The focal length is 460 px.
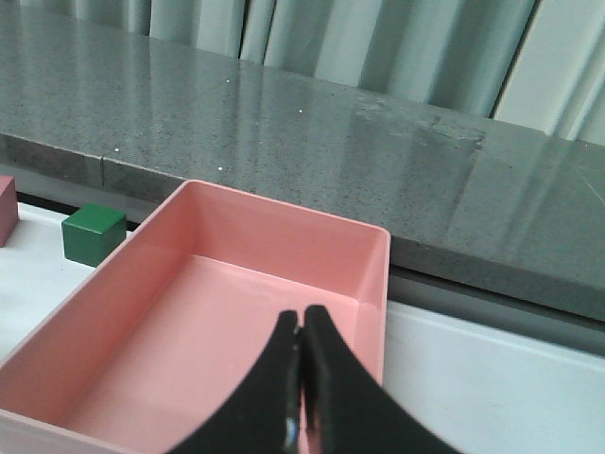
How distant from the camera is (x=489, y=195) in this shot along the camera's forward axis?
687 millimetres

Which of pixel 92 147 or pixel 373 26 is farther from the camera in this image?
pixel 373 26

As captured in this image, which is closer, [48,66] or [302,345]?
[302,345]

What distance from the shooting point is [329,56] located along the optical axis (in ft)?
3.673

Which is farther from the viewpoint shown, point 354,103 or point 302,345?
point 354,103

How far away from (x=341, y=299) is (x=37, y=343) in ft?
1.087

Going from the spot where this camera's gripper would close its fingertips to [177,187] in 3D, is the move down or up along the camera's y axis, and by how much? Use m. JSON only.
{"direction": "up", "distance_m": 0.066}

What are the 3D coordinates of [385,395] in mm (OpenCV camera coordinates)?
(14, 29, 76)

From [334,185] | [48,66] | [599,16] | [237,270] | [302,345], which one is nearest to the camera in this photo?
[302,345]

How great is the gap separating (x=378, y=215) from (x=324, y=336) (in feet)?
1.572

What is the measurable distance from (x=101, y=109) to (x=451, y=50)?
2.464 ft

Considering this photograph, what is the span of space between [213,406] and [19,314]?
219 mm

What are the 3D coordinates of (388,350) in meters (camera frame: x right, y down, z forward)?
(0.096, 0.146, 0.508)

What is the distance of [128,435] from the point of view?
36.4 cm

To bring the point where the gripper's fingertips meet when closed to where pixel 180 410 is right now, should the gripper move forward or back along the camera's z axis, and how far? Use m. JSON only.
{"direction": "forward", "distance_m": 0.275}

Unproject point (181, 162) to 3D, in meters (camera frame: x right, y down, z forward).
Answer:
(-0.148, -0.068, 0.586)

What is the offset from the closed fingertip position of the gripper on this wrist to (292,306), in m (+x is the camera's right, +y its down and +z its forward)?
(-0.011, 0.071, 0.411)

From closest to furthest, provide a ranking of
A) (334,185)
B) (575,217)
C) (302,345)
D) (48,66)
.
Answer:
1. (302,345)
2. (334,185)
3. (575,217)
4. (48,66)

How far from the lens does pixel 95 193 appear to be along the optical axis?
58.4 cm

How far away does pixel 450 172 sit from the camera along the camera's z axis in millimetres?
738

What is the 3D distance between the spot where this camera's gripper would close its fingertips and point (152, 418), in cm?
31.9

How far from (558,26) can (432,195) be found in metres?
0.589

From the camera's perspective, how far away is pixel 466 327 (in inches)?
22.26

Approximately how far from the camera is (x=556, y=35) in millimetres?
971

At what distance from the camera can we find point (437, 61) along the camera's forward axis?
1.051 meters

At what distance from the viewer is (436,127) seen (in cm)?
93.7

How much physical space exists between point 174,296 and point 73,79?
1.520 feet
